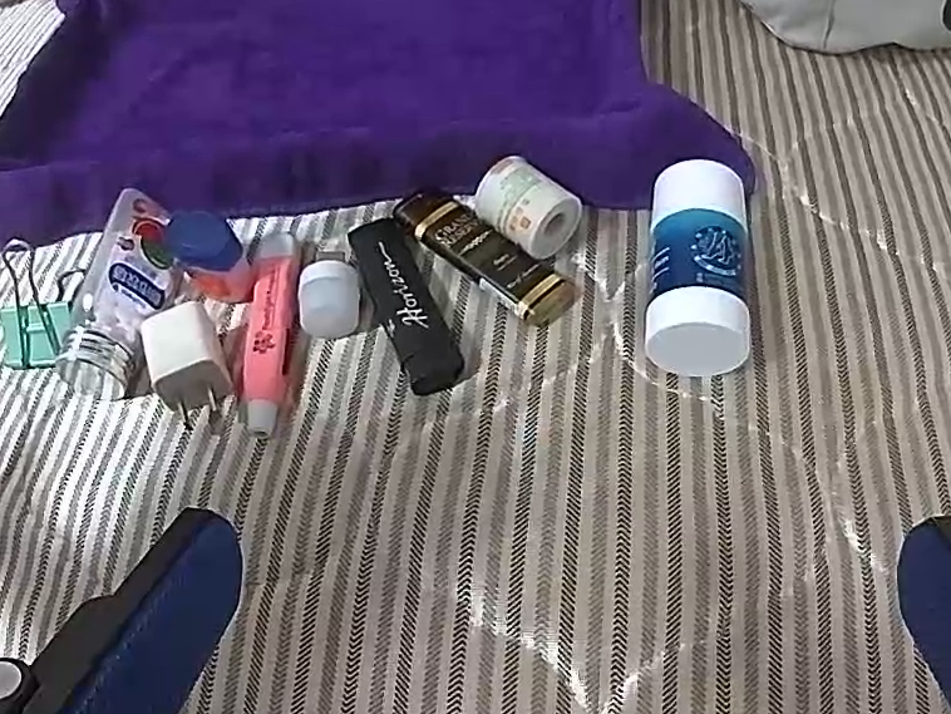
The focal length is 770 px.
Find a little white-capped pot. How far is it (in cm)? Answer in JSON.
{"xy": [329, 298], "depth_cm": 27.0}
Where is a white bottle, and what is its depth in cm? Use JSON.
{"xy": [696, 269], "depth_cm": 25.8}
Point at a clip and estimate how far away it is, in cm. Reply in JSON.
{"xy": [35, 320], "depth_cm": 26.9}
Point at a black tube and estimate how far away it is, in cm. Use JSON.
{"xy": [407, 309], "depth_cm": 27.7}
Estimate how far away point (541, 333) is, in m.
0.283
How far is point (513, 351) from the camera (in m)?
0.279
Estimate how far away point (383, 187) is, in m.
0.313
